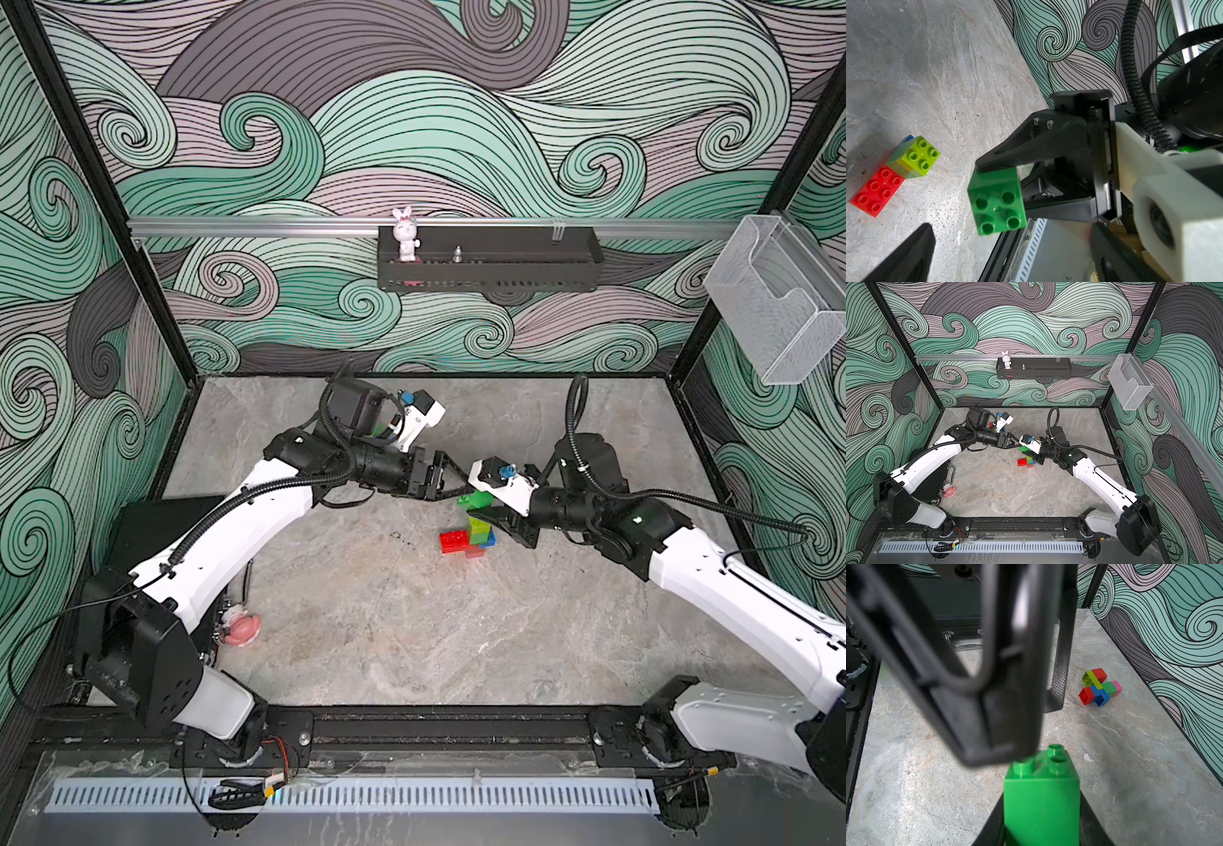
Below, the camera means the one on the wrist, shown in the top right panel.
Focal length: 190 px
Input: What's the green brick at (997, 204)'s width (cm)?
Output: 3.3 cm
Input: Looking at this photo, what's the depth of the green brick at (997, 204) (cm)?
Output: 12.0 cm
